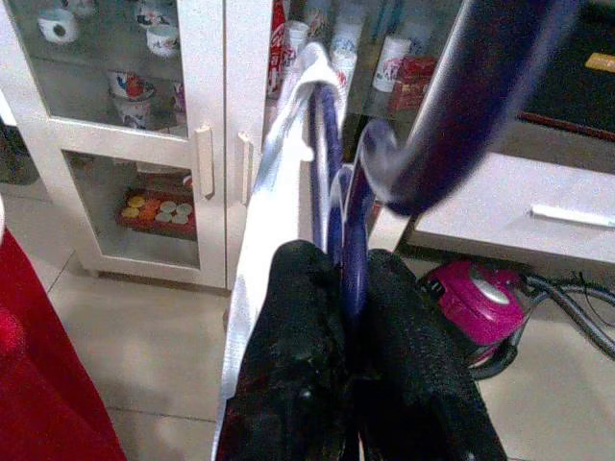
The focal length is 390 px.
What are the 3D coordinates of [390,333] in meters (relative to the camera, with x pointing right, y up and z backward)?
(0.014, -0.018, -0.064)

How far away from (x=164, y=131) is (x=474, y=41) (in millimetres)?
657

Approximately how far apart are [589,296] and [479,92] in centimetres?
131.2

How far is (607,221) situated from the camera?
0.66m

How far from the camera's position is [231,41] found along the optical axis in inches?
19.58

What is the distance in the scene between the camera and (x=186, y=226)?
0.86 m

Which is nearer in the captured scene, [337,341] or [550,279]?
[337,341]

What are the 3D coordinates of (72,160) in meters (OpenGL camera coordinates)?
(-0.430, 0.123, -0.700)

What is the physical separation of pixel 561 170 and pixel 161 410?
847mm

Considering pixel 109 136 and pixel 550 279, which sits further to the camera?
pixel 550 279

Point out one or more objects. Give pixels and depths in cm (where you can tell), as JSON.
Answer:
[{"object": "pink vacuum", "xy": [480, 294], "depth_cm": 83.9}, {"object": "purple hanger", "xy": [342, 206]}]

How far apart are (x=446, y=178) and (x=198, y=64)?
52.7 cm

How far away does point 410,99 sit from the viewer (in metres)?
0.60

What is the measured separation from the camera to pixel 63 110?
0.64m

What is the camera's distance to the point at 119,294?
36.66 inches

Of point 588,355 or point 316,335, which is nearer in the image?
point 316,335

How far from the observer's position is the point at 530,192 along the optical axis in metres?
0.62

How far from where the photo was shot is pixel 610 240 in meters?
0.69
